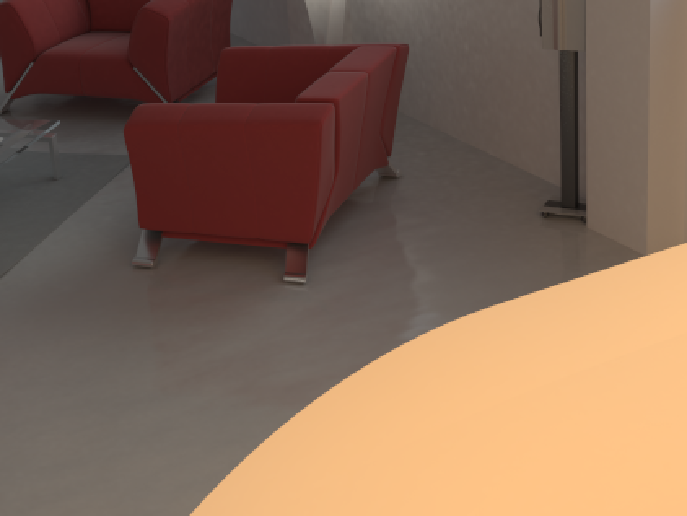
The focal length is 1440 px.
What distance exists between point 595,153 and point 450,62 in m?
1.44

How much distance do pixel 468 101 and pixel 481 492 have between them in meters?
5.95

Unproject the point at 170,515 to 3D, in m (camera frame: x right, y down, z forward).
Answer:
(-0.54, 0.80, 4.54)

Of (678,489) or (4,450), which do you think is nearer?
(678,489)

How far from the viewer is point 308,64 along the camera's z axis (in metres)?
6.71

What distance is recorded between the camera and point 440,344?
175cm

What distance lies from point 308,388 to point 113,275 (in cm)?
138

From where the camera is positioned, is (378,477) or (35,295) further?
(35,295)

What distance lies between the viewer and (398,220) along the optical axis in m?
6.58

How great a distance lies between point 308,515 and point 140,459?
3347 millimetres

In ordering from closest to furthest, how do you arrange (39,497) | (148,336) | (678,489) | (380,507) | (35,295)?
(678,489), (380,507), (39,497), (148,336), (35,295)

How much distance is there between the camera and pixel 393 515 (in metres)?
1.53

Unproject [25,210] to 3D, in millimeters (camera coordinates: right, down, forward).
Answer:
(-1532, -229, 6963)

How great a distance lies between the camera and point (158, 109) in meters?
6.09

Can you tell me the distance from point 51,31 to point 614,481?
7235 mm

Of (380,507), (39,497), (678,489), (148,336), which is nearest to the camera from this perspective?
(678,489)

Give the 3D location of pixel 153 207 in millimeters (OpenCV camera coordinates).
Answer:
(-821, -220, 6255)

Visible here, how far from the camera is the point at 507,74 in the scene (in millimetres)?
6964

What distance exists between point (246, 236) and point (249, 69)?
1.05 meters

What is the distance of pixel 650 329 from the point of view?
1733 millimetres

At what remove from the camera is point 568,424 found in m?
1.56

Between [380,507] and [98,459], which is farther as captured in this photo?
[98,459]

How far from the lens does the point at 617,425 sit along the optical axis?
60.9 inches
